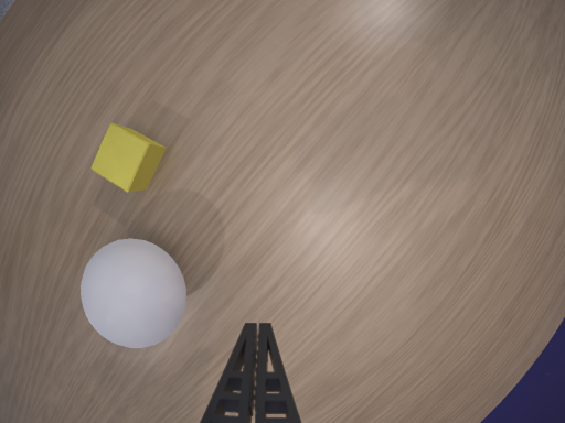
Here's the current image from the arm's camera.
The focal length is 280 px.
[request] depth from camera for the cube @ column 127, row 158
Tell me briefly.
[reply] About 0.122 m.
[request] depth from camera for the ball @ column 134, row 293
Tell me briefly.
[reply] About 0.106 m.
[request] depth from camera for the spot at pixel column 142, row 130
Tell me briefly.
[reply] About 0.147 m.
